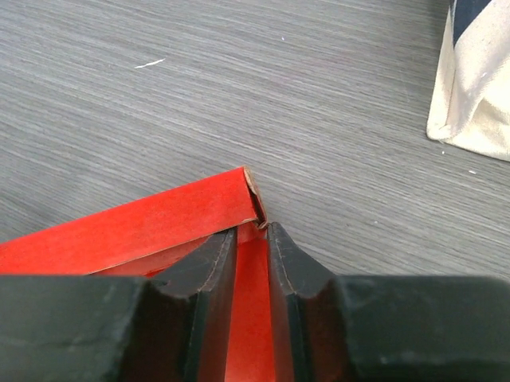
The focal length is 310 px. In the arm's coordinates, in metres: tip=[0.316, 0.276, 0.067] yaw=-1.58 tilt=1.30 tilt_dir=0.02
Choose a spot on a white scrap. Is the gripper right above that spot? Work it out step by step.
White scrap: pixel (162, 60)
Where the gripper would land: (250, 228)
Gap right in the picture ≈ -0.080 m
Gap up in the picture ≈ 0.160 m
Picture right, in the arm's axes = (cos(yaw), sin(yaw)) = (cos(-1.58), sin(-1.58)) = (-0.009, -1.000)
Picture up, in the arm's axes = (-sin(yaw), cos(yaw)) = (1.000, -0.009)
Move = gap right × picture right + gap up × picture up = -0.080 × (-0.009, -1.000) + 0.160 × (1.000, -0.009) = (0.161, 0.079) m
Goal = tip + move = (0.316, 0.276) + (0.161, 0.079) = (0.477, 0.355) m
Length of the move = √(0.161² + 0.079²) = 0.179 m
Lined up (within 0.02 m)? 0.179 ≥ 0.02, so no
